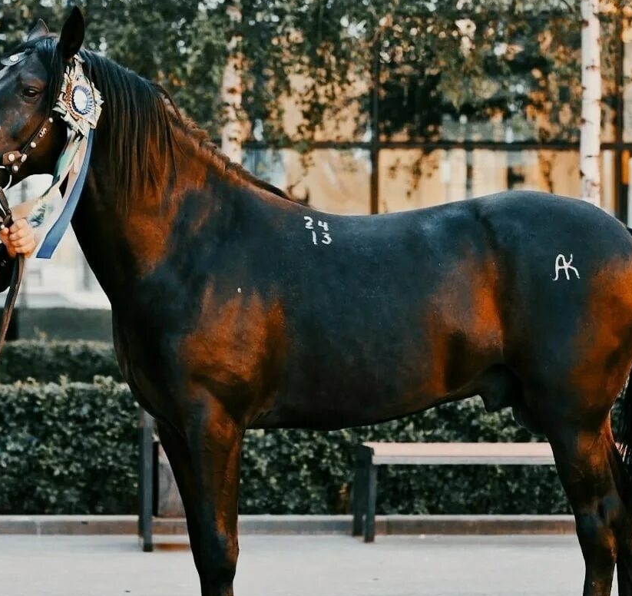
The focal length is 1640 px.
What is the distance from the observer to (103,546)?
11531 millimetres

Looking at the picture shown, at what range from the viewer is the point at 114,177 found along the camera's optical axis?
6.07 metres

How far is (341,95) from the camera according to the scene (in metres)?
19.3

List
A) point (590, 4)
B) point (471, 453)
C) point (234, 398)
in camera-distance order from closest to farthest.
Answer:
1. point (234, 398)
2. point (471, 453)
3. point (590, 4)

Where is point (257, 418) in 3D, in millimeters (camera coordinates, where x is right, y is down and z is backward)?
(-220, 454, -6191)

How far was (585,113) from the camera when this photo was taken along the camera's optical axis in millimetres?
15839

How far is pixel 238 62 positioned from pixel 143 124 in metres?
10.1

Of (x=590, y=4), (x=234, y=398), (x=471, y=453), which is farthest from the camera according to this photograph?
(x=590, y=4)

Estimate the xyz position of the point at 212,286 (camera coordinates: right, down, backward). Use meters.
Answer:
(-0.38, -0.04, -6.09)

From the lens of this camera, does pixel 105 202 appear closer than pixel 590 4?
Yes

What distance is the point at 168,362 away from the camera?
19.7ft

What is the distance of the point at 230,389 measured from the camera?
6019 millimetres

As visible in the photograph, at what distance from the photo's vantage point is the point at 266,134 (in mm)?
17548

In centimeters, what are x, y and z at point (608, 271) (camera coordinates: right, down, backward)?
(113, -10, -632)

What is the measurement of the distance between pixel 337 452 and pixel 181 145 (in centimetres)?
662

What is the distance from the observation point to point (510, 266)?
6.32 m

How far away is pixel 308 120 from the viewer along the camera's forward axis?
17361mm

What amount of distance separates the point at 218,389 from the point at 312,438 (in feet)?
21.4

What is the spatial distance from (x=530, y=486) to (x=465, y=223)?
6670 millimetres

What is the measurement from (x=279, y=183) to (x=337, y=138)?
2.85ft

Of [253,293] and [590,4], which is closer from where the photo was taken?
[253,293]

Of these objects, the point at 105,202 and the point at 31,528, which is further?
the point at 31,528

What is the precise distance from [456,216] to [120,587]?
161 inches
